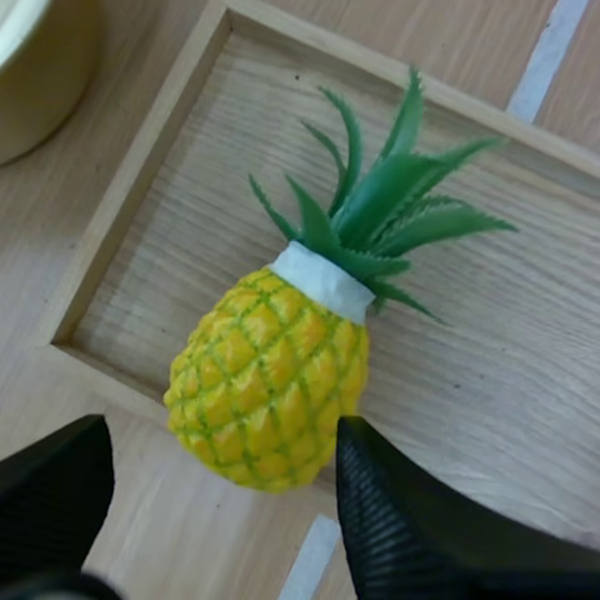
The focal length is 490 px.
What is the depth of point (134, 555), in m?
0.195
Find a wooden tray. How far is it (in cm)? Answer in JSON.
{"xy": [543, 390], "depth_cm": 18.3}
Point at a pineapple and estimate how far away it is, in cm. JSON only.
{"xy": [265, 378], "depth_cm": 13.2}
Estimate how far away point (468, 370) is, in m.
0.185
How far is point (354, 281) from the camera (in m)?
0.142
